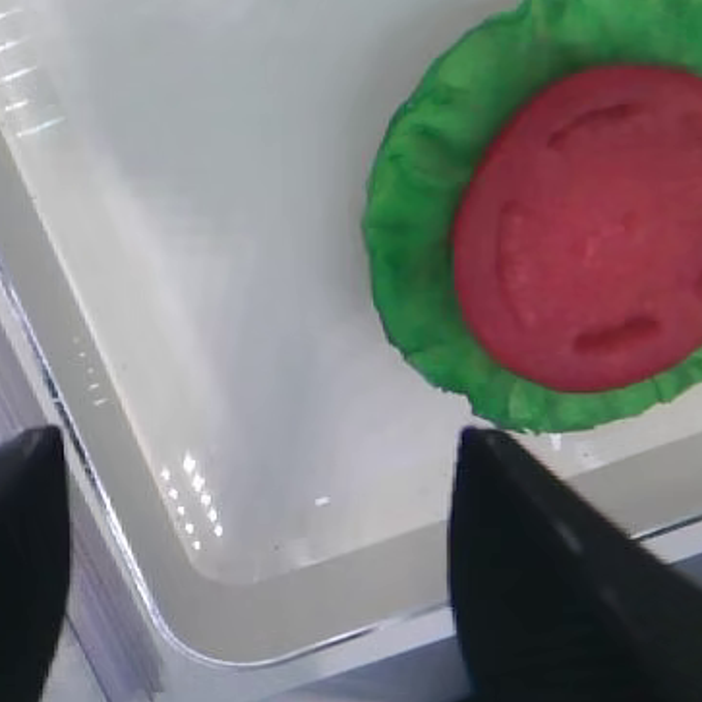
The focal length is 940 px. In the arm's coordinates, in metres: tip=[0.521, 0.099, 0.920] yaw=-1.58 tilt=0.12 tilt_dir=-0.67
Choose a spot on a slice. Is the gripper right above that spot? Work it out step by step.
Slice: at (621, 211)
Going straight down, the gripper lands at: (216, 211)
Offset right in the image ~ 0.098 m
Offset up in the image ~ 0.005 m
Image right, in the arm's axes = (cos(yaw), sin(yaw)) = (cos(-1.58), sin(-1.58)) = (-0.009, -1.000)
Image up, in the arm's axes = (-sin(yaw), cos(yaw)) = (1.000, -0.009)
Move = offset right * image right + offset up * image up = 0.098 * (-0.009, -1.000) + 0.005 * (1.000, -0.009) = (0.004, -0.098) m
Goal = tip + move = (0.521, 0.099) + (0.004, -0.098) = (0.525, 0.001) m
Length of the move = sqrt(0.004**2 + (-0.098)**2) = 0.098 m
Lined up (within 0.02 m)? 0.098 >= 0.02, so no
